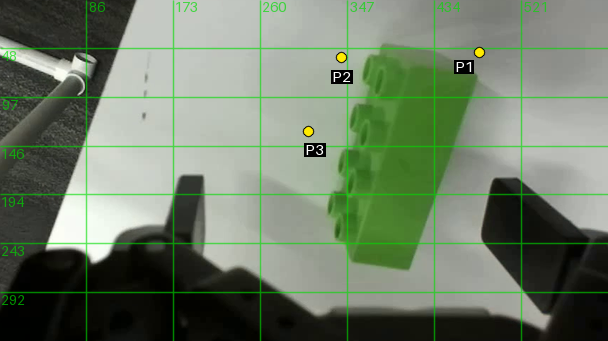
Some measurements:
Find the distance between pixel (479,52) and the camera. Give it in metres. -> Estimated at 0.180 m.
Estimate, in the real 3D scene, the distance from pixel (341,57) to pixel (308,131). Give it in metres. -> Approximately 0.028 m.
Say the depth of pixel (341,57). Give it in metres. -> About 0.176 m from the camera.
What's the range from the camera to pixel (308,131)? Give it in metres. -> The camera is 0.185 m from pixel (308,131).
